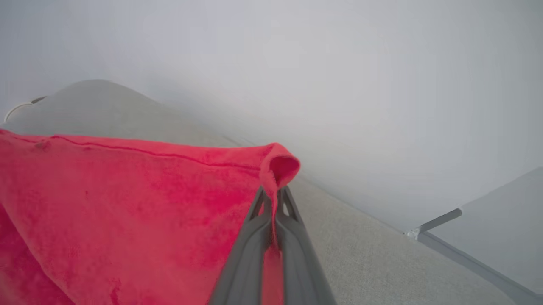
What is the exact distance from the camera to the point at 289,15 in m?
0.329

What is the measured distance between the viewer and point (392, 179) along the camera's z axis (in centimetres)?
45.6

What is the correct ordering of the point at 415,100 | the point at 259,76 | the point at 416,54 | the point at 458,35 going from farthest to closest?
the point at 259,76, the point at 415,100, the point at 416,54, the point at 458,35

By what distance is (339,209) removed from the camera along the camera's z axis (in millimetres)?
359

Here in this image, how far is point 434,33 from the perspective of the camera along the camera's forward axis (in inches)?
9.94

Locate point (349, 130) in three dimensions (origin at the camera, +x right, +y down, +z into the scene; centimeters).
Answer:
(15.8, -7.8, 42.5)

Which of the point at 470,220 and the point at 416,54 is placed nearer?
the point at 416,54

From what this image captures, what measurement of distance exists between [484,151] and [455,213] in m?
0.179

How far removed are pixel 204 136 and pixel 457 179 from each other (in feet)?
1.676

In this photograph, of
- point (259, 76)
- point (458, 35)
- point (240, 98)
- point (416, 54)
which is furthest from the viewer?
point (240, 98)

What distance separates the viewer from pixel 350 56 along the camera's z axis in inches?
12.77

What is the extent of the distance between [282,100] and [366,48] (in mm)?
193

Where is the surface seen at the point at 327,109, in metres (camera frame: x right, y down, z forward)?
(0.111, -0.119, 0.415)

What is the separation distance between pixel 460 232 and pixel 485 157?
0.748 ft

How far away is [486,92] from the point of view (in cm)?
26.4

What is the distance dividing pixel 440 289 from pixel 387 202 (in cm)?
22.5

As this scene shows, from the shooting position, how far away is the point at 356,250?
0.315 m

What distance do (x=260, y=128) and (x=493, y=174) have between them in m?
0.475

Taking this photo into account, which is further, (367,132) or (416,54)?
(367,132)

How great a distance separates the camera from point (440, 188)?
407 mm

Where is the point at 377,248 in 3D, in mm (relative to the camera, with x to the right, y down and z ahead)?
(163, 123, 320)

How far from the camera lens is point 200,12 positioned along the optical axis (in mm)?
398
